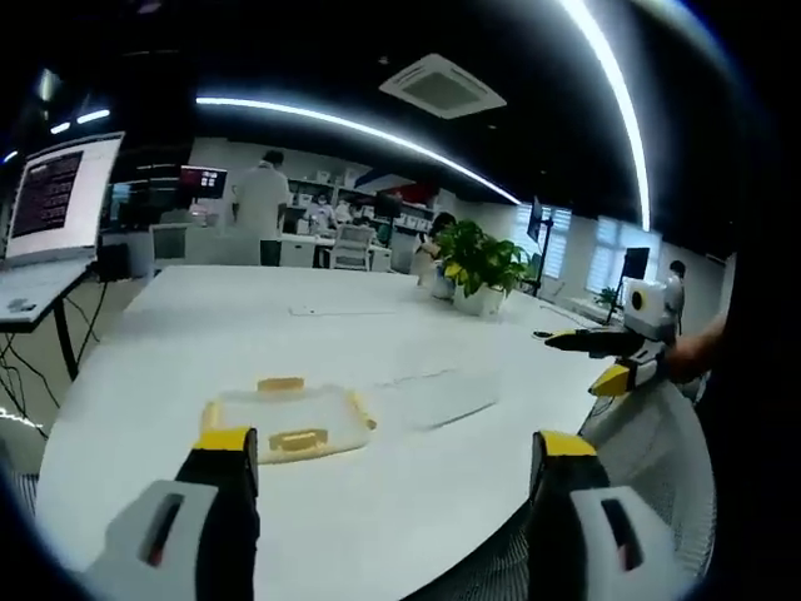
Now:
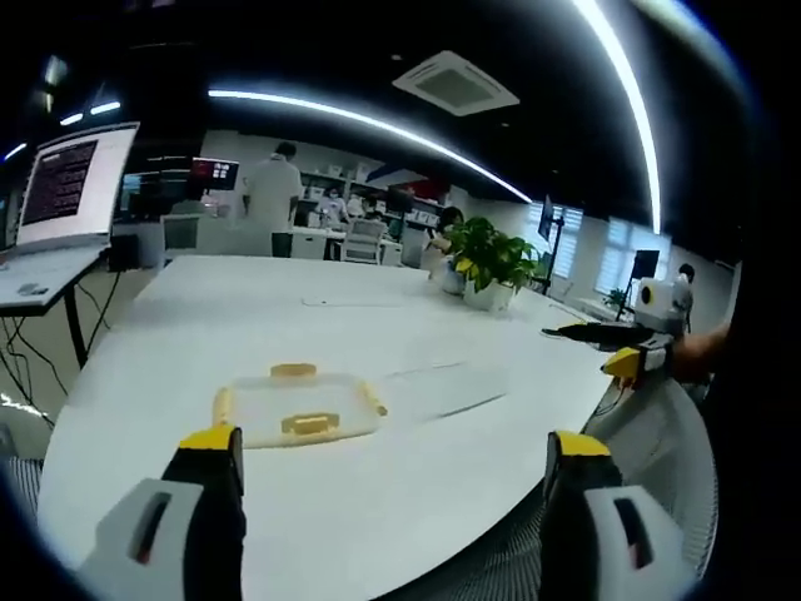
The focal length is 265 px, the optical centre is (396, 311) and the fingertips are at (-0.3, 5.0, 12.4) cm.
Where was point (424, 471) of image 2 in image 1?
[416, 484]
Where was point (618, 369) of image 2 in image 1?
[608, 390]
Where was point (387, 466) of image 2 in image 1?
[378, 480]
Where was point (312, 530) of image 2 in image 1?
[305, 547]
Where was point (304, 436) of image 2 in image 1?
[292, 452]
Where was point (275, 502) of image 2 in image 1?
[267, 519]
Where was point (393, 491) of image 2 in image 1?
[385, 506]
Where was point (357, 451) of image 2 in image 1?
[348, 465]
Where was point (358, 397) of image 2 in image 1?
[348, 409]
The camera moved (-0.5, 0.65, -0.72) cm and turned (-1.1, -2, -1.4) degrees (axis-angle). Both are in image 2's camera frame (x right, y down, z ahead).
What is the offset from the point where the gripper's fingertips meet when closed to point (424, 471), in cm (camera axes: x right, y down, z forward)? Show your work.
Match in image 1: (416, 484)
Lens distortion: too large to triangulate
Estimated depth ≈ 23.6 cm
Right of the camera ≈ 2.9 cm
Down from the camera ≈ 16.5 cm
From the fingertips = (right, down, depth) - fingertips = (2.9, 16.5, 23.6) - (-0.3, 5.0, 12.4) = (3.2, 11.5, 11.2) cm
Is that point where the fingertips would close? no
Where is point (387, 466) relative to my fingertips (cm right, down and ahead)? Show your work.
Match in image 1: (378, 480)
Lens distortion: too large to triangulate
Estimated depth ≈ 23.5 cm
Right of the camera ≈ -0.9 cm
Down from the camera ≈ 15.7 cm
From the fingertips = (right, down, depth) - fingertips = (-0.9, 15.7, 23.5) - (-0.3, 5.0, 12.4) = (-0.6, 10.7, 11.1) cm
Is that point where the fingertips would close? no
